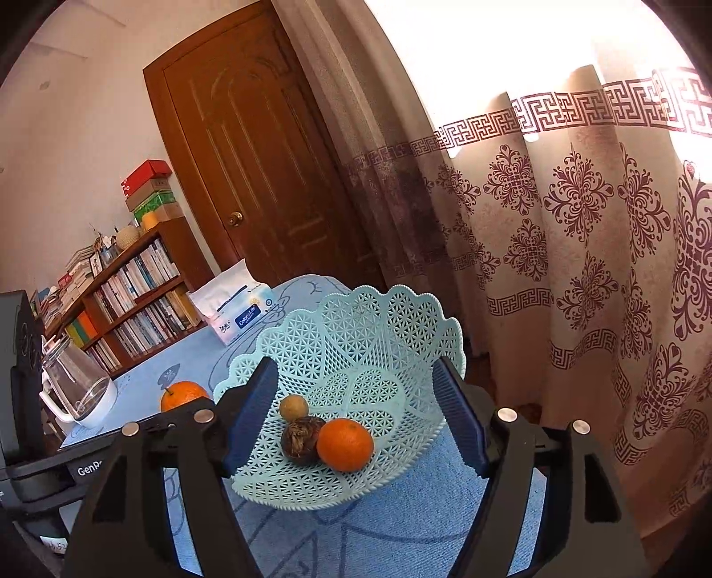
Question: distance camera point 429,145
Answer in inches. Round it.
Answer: 28 in.

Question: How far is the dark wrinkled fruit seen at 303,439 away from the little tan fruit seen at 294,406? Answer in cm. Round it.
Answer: 4 cm.

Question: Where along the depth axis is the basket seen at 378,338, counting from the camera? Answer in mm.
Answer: 268 mm.

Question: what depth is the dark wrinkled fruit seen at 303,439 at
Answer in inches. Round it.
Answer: 7 in.

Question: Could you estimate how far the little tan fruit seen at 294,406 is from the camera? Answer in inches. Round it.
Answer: 8 in.

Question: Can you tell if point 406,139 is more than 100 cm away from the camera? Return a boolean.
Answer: False

